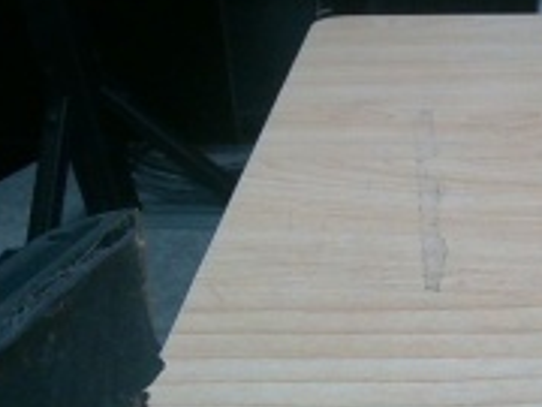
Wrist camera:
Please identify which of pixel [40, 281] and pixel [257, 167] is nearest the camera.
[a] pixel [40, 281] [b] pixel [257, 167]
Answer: [a]
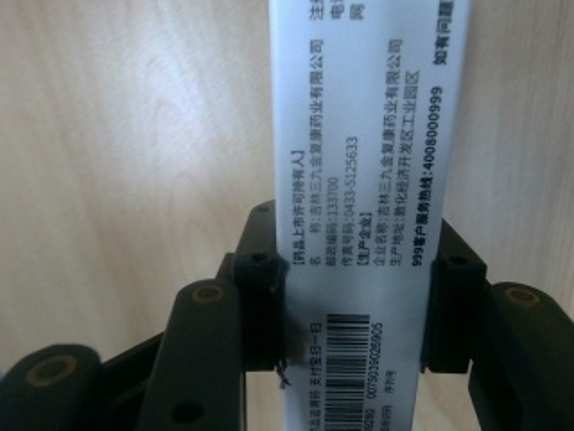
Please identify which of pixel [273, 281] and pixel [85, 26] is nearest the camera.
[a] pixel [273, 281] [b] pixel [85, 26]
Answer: [a]
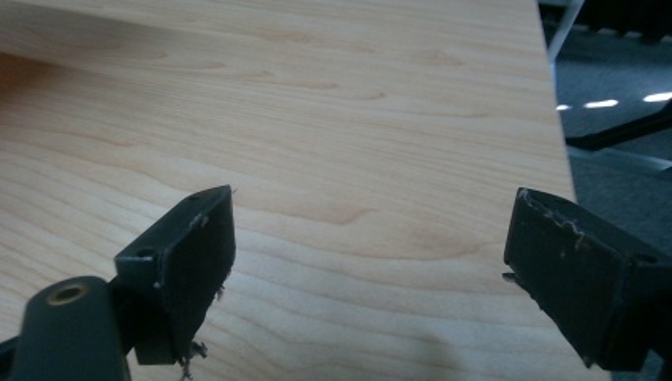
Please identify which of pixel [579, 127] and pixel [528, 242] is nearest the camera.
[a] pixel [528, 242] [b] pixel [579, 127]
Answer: [a]
